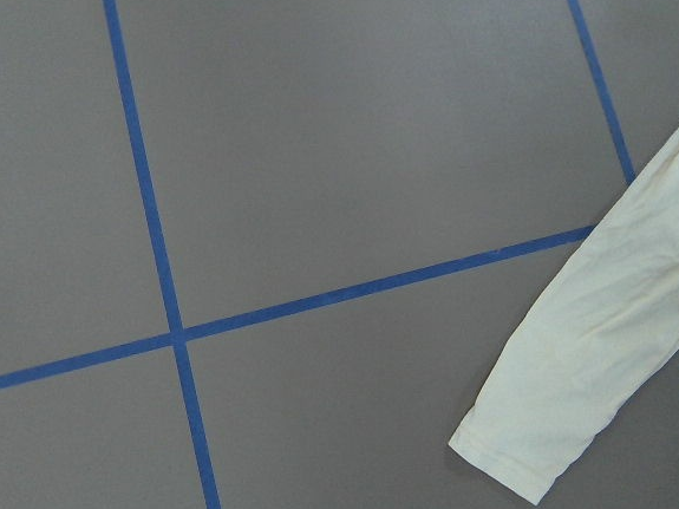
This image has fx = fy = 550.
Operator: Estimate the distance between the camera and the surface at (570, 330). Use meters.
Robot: 0.444
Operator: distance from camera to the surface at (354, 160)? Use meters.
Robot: 0.458
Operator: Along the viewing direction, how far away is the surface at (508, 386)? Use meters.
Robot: 0.431
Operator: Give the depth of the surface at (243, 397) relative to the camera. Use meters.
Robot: 0.420
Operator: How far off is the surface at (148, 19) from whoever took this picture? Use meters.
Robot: 0.463
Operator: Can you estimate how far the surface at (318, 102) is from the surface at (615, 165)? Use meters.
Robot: 0.262
